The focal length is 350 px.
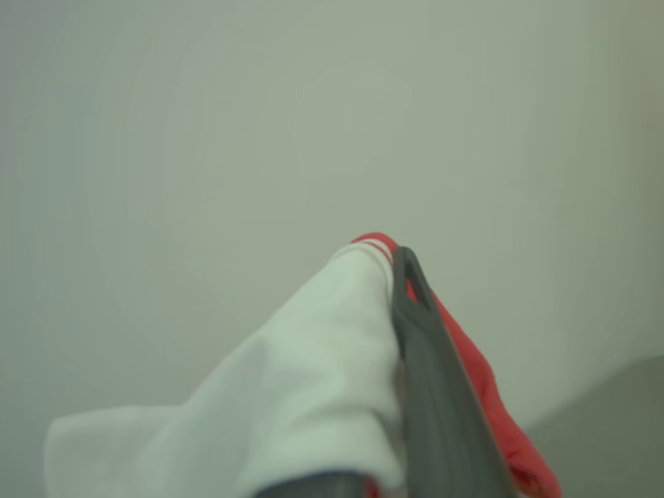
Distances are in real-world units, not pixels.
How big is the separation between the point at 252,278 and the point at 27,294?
24.6 centimetres

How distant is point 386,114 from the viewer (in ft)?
1.624

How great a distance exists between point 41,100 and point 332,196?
0.338 meters

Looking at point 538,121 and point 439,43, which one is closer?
point 439,43

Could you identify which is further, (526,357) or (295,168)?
(526,357)

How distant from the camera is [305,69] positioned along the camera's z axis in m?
0.458

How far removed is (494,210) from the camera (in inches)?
22.85

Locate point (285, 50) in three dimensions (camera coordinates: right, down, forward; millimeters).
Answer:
(-58, -254, 448)

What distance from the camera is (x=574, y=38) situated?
584 millimetres

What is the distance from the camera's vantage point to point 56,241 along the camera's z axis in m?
0.418

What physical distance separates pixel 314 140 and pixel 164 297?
27.9 cm

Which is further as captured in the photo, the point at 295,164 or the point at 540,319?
the point at 540,319

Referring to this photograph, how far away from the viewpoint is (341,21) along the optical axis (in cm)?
46.2

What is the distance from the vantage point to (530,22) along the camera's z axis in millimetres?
547

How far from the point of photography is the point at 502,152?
56.4 cm

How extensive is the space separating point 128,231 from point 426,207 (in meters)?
0.409

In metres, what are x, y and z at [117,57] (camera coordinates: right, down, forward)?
(-0.238, -0.213, 0.405)

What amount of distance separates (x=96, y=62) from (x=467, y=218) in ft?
1.768

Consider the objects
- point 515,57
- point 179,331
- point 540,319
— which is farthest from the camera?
point 540,319

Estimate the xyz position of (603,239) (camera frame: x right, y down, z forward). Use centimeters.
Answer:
(56.5, -1.9, 66.1)

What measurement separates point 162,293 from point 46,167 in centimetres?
18.4

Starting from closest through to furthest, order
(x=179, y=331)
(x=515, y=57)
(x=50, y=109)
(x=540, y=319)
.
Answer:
(x=50, y=109) → (x=179, y=331) → (x=515, y=57) → (x=540, y=319)

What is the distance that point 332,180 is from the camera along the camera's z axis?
49.1cm
